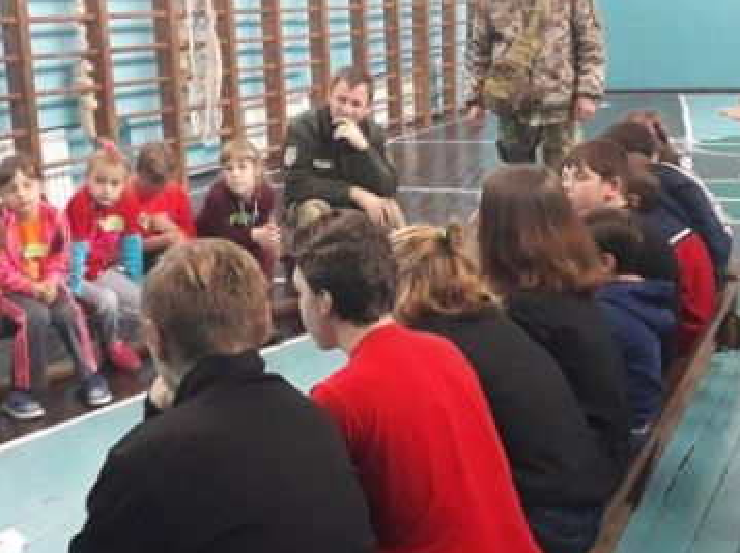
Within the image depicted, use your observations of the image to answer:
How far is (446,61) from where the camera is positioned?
10.5 m

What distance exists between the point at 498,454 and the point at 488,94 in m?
2.77

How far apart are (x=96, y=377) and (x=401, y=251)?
2129 millimetres

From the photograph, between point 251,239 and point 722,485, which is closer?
point 722,485

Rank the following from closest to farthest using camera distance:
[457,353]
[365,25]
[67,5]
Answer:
1. [457,353]
2. [67,5]
3. [365,25]

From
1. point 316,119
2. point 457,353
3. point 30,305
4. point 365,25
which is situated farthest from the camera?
point 365,25

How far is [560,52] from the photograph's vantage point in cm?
406

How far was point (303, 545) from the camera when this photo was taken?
4.11ft

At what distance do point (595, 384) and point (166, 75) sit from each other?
17.5 feet

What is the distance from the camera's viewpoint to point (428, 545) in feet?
4.93

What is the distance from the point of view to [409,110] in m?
9.86

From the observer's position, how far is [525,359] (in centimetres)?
173

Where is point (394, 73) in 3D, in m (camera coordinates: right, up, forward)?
(0.21, 1.67, 9.45)

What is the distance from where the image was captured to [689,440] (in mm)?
3159

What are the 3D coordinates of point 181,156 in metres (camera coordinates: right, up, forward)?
(-1.11, 0.71, 6.83)

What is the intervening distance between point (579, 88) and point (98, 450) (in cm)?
209

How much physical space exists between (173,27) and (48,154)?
1176 mm

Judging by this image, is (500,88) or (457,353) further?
(500,88)

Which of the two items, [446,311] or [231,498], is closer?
[231,498]

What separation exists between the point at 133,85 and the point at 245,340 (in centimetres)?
571

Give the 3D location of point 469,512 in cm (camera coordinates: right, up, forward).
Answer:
(13, -31, 149)

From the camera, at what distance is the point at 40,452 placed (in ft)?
10.5

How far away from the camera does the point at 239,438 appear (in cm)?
125
